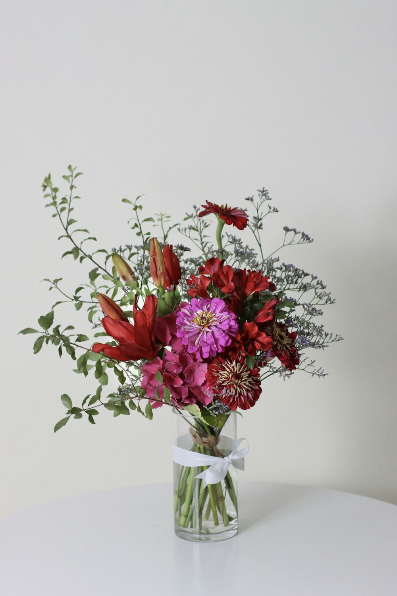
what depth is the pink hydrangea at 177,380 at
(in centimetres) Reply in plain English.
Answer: In this image, the depth of the pink hydrangea at 177,380 is roughly 127.3 cm.
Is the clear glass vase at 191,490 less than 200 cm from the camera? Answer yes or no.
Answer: yes
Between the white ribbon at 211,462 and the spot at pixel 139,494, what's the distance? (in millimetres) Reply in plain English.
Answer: Taking depth into account, the white ribbon at 211,462 and the spot at pixel 139,494 are 275 mm apart.
